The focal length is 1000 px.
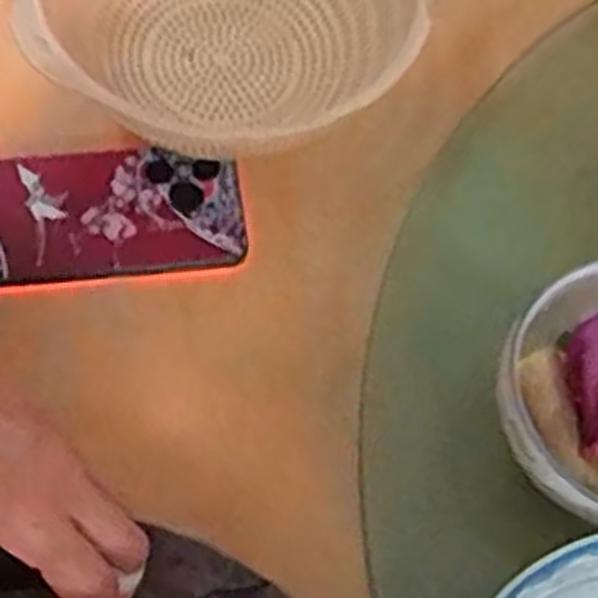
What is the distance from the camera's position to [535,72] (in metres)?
0.657

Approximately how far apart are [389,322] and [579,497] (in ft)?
0.517

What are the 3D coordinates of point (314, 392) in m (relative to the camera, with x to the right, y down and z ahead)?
(0.008, 0.051, 0.547)

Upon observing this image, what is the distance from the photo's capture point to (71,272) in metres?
0.552

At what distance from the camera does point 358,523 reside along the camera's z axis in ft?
1.695

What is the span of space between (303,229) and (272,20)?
0.489ft

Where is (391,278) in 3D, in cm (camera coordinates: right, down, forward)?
(5.2, -1.1, 58.0)

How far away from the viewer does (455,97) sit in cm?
64.4

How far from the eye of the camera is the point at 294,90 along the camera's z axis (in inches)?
24.62

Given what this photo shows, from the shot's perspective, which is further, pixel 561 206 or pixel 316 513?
pixel 561 206

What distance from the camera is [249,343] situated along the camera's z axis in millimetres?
554

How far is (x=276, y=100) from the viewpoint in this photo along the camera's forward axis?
62.1 centimetres

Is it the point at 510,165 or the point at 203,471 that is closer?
the point at 203,471

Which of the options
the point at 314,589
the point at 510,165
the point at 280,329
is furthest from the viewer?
the point at 510,165

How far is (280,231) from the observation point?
0.584m

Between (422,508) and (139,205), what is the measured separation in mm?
229

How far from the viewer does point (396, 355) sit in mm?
557

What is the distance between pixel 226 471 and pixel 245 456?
1.3 cm

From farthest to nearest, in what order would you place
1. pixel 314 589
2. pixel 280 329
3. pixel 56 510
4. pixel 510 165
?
pixel 510 165
pixel 280 329
pixel 314 589
pixel 56 510

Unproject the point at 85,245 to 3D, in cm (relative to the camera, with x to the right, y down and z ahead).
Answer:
(-12.0, -3.0, 55.8)

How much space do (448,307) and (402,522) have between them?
12.6 centimetres

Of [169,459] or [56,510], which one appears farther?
[169,459]

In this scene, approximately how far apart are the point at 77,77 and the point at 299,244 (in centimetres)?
15.7
